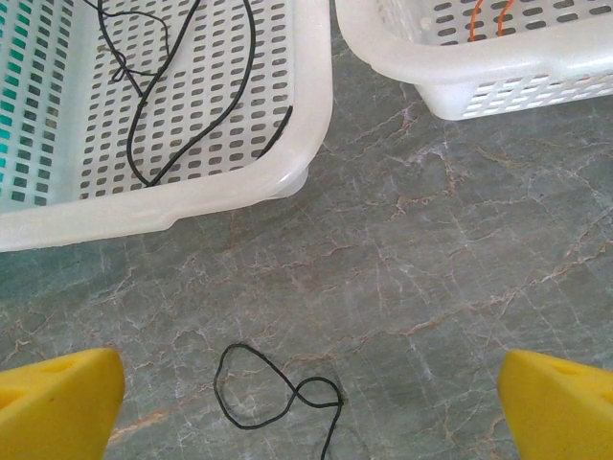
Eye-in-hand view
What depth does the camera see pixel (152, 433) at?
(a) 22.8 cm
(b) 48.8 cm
(a)
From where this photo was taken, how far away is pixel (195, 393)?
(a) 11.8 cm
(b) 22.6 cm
(b)
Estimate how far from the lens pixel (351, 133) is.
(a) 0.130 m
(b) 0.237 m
(b)
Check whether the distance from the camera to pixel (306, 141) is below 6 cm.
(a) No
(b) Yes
(a)
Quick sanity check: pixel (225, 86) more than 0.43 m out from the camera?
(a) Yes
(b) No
(b)
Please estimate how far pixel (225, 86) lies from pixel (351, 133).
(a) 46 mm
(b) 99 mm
(b)
